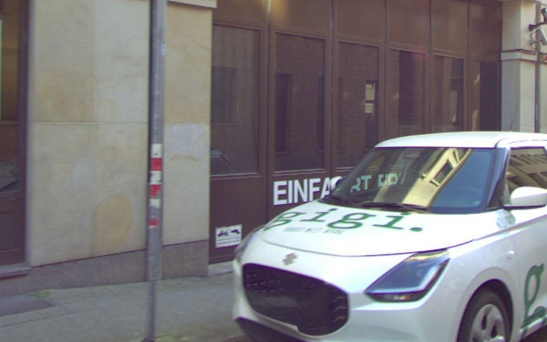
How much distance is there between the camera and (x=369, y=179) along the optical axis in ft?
14.1

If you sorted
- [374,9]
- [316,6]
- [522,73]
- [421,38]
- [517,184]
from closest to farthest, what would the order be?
[517,184] < [316,6] < [374,9] < [421,38] < [522,73]

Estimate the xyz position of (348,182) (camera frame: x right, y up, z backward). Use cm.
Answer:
(59, -8, -454)

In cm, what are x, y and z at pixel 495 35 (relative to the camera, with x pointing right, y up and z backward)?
(439, 258, -1117)

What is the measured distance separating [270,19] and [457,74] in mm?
4455

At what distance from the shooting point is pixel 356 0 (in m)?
8.48

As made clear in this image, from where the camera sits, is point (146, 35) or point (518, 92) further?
point (518, 92)

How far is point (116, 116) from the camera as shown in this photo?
5712 mm

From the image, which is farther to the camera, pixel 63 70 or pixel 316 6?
pixel 316 6

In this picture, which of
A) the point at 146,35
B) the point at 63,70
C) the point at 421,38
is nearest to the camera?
the point at 63,70

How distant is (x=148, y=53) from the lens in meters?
5.92

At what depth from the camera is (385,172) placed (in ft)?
14.1

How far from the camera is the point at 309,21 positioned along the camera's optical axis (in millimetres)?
7951

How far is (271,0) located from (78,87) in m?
3.08

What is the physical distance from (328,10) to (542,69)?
571cm

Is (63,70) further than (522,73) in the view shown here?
No

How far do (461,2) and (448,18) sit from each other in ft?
1.73

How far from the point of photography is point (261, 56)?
7456mm

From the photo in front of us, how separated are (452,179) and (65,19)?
12.8ft

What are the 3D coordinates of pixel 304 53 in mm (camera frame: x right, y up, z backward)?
(429, 1589, -7924)

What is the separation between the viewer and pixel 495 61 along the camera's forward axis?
1125 centimetres

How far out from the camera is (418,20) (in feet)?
31.1

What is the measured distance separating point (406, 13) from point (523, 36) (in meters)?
3.19
